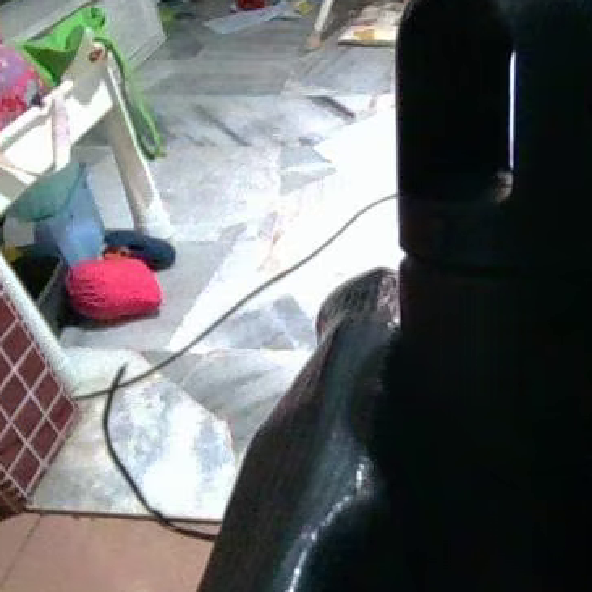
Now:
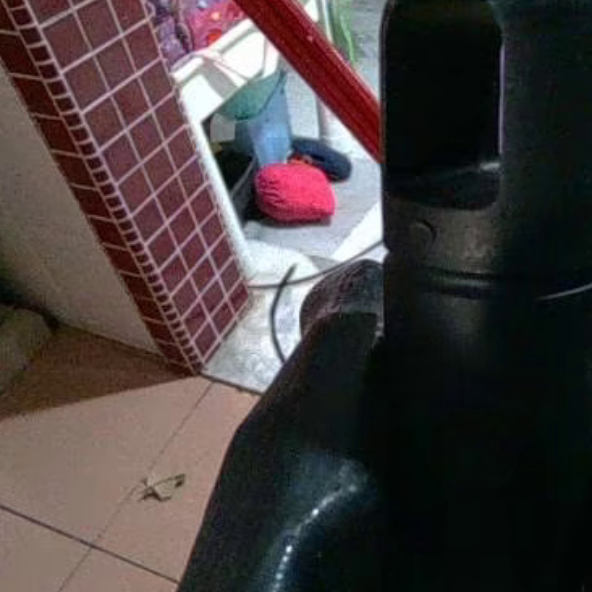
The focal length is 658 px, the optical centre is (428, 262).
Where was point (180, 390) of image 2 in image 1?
[0, 535]
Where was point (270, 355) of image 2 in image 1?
[108, 467]
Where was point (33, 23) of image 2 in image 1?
out of view
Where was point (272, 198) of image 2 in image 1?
[89, 297]
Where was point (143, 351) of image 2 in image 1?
out of view
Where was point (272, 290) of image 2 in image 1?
[102, 397]
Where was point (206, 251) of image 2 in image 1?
[11, 369]
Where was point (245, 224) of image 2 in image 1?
[60, 331]
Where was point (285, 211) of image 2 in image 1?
[106, 309]
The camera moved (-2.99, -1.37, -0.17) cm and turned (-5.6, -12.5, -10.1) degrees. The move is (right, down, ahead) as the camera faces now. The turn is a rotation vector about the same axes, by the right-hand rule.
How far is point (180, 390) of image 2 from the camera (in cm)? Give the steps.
In image 1: (0, 535)
Lens distortion: small
Without the rotation = (0, 535) rotated by (5.6, 12.5, 10.1) degrees = (160, 381)
Parallax in x = 160 - 180 = -20 px
Pixels from centre = 160 - 428 = -268 px
Depth = (focal length * move right - pixels from centre * move ahead) / parallax = (658 * (-2.99) - (-268) * (-0.17)) / (-20) = (-1967.42 - 45.56) / (-20) = -2012.98 / (-20) = 100.6 cm
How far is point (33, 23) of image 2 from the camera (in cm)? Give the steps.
In image 1: out of view, so can't triangulate
Estimated depth ~ 68.7 cm
